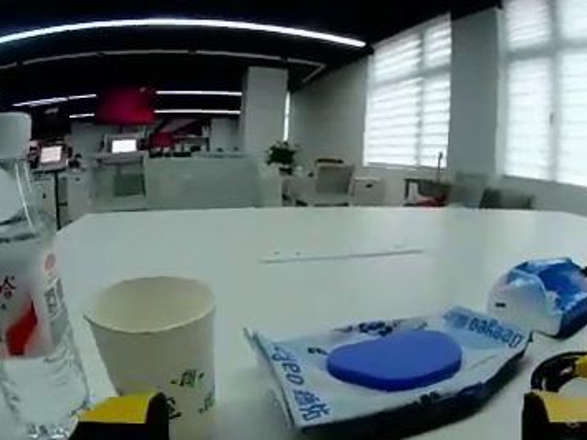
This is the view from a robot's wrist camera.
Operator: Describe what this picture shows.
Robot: A white table in an office holds a clear bottle, a paper cup and two blue and white packages, with desks and bright windows behind.
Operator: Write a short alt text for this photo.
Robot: Cup, bottle and blue packages on an office table
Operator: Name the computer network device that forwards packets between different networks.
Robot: A router
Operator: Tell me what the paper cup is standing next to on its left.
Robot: The paper cup is next to a clear plastic bottle.
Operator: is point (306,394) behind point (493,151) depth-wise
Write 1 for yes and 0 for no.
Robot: 0
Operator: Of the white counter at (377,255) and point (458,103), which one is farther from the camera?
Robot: Point (458,103) sits farther back.
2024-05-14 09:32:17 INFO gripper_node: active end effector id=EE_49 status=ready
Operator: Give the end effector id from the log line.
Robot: EE_49
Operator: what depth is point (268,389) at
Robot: Maybe 0.22 m.
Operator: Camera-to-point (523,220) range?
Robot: Looks like 1.04 m.
